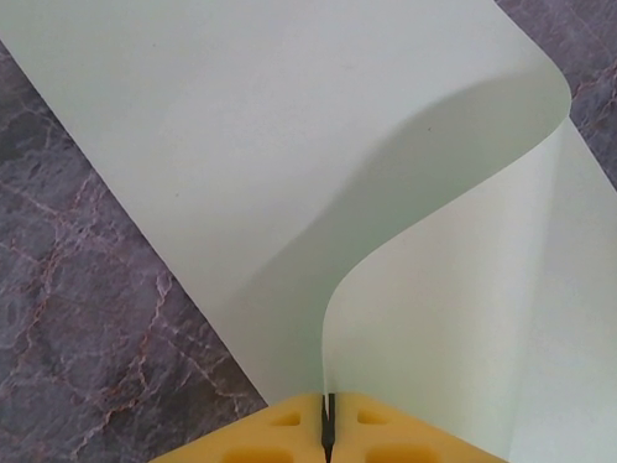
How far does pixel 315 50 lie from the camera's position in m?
0.107

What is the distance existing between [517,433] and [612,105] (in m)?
0.083

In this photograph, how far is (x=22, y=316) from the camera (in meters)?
0.096

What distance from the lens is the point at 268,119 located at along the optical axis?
0.344 ft

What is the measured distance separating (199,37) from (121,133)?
0.085 feet

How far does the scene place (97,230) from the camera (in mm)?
99

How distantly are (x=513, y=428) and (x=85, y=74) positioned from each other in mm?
121

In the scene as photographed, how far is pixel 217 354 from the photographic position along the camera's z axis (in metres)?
0.101

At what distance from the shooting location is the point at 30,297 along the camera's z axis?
0.097 m

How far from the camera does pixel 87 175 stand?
0.325 ft

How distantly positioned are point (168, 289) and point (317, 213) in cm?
3.5

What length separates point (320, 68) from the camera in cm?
10.7

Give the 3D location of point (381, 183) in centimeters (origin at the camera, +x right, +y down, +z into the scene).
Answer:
(1.6, -1.1, 10.8)

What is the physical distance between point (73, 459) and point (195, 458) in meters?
0.045

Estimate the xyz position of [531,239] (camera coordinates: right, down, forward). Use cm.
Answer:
(5.2, 0.2, 11.2)

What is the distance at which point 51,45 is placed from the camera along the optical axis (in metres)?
0.099

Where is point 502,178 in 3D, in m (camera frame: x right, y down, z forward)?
(0.045, -0.012, 0.111)

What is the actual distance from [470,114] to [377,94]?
2.2 cm
